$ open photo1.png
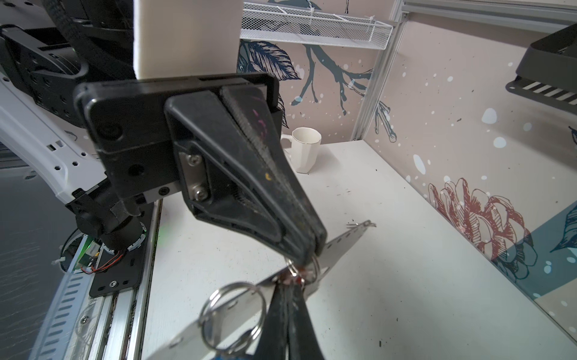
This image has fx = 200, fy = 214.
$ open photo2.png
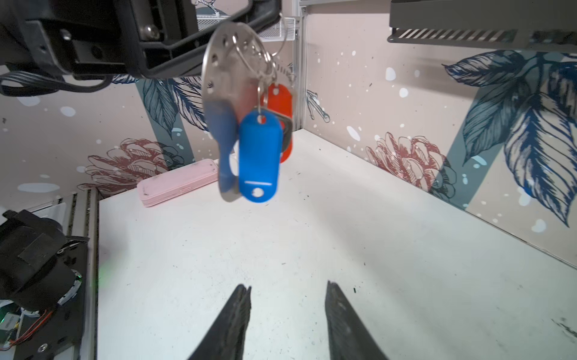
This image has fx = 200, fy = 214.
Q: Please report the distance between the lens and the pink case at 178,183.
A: Around 53.4 cm.
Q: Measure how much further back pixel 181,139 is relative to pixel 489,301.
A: I'd say 32.8 cm.
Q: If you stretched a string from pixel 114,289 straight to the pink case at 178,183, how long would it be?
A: Straight line: 24.8 cm.
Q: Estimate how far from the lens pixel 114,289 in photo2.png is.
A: Somewhere near 35.2 cm.
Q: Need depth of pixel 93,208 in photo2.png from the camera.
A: Approximately 50.3 cm.
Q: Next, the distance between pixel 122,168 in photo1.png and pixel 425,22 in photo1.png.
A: Straight line: 78.2 cm.
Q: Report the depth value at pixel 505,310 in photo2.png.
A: Around 31.9 cm.
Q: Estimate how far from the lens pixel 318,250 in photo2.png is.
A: It's 40.6 cm away.
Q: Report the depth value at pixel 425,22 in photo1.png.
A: Looks like 57.2 cm.
